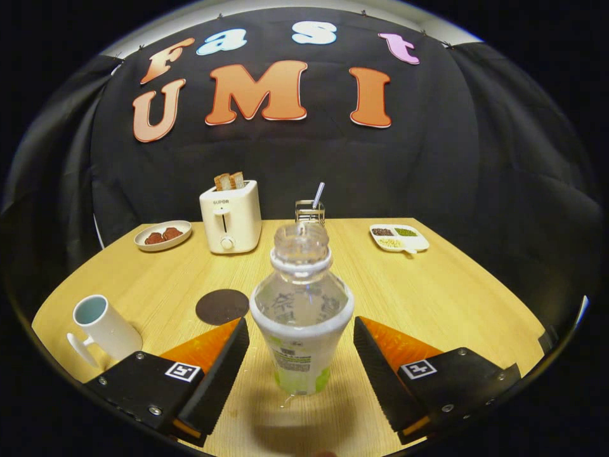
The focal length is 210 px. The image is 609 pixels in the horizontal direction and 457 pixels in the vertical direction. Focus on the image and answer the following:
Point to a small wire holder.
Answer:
[309,211]

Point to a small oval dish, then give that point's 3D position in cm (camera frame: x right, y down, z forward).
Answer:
(164,235), at (-40.8, 2.0, 51.0)

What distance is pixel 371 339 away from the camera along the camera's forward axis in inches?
4.15

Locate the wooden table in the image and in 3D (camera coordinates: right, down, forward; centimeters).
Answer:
(447, 299), at (26.5, 14.6, 29.6)

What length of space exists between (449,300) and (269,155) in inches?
25.37

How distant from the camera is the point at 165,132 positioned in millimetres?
565

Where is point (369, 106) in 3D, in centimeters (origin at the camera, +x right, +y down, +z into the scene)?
(21.5, -46.5, 55.1)

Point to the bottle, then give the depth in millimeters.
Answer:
(301, 311), 99 millimeters

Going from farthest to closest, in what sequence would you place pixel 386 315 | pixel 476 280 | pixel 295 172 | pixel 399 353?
pixel 295 172 → pixel 476 280 → pixel 386 315 → pixel 399 353

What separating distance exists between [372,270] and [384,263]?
0.162 feet

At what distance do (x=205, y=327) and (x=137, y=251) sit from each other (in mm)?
373

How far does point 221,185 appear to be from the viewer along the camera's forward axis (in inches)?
17.75

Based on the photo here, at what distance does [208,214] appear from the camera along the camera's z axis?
0.398m

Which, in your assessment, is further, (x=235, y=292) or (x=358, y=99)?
(x=358, y=99)

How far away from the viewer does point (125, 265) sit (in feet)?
1.133

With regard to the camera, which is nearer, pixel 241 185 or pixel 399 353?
pixel 399 353

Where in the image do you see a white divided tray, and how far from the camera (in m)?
[399, 238], 0.496 m

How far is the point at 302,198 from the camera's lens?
2.225ft

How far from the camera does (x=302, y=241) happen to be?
99mm

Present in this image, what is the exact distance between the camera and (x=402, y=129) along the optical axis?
22.90 inches

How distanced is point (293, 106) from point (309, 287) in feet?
2.135

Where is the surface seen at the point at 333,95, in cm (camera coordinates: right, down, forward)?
(9.4, -49.3, 53.5)
